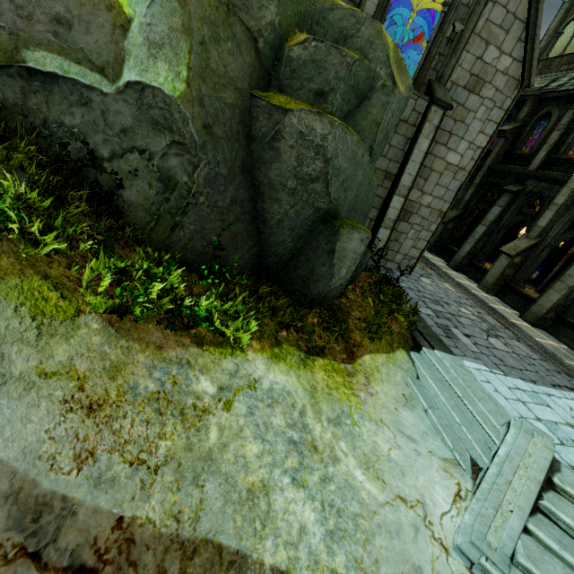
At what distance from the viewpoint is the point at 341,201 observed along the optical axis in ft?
22.4

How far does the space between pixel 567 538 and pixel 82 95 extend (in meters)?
9.89

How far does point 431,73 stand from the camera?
30.9 ft

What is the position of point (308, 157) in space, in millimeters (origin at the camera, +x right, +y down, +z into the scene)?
(434, -2671, 5914)

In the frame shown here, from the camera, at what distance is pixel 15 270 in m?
3.34

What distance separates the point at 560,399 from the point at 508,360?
1.39 metres

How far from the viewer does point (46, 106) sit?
4.49 m

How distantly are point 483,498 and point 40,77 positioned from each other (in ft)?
30.5

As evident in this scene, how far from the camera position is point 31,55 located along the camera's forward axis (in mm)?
4160

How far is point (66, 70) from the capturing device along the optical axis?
4305mm

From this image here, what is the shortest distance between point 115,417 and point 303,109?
594 cm

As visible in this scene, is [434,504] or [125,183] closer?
[434,504]

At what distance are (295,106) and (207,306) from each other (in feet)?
14.2

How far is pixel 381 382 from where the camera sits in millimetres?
6383

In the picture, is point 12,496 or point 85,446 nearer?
point 12,496

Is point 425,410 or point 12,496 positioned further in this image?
point 425,410

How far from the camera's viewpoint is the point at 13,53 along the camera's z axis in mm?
4098

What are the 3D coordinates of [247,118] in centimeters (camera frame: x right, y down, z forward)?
(-81, -342, 584)

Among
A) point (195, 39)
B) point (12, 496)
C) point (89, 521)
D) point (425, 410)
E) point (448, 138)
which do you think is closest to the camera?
point (12, 496)

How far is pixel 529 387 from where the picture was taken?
7.36 m

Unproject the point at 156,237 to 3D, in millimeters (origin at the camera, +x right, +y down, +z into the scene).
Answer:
(-2360, -900, 5191)

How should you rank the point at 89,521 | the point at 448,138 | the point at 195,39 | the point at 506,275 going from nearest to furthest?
the point at 89,521, the point at 195,39, the point at 448,138, the point at 506,275

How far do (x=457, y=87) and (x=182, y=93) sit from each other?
378 inches
